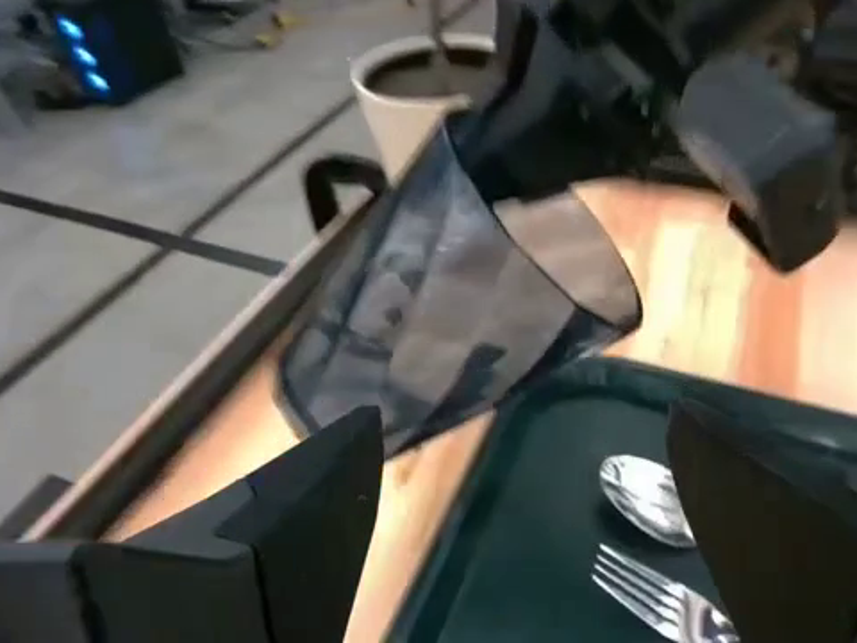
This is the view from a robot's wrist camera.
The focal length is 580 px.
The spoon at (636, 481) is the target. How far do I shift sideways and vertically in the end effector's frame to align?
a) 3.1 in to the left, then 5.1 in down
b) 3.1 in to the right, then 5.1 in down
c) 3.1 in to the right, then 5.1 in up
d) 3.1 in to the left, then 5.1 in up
b
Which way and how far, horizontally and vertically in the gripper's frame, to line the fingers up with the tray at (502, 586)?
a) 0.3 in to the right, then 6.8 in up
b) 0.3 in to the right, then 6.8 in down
b
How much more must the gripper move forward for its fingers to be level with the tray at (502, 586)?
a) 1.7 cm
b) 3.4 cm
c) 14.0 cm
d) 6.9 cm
c
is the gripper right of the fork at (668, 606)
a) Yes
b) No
b
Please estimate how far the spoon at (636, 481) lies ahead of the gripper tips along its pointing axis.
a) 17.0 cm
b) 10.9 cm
a
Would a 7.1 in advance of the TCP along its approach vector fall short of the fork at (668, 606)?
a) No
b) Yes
a
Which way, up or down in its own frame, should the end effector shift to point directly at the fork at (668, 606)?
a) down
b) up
a
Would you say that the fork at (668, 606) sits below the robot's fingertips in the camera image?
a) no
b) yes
b
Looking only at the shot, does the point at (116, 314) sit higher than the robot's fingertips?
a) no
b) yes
b
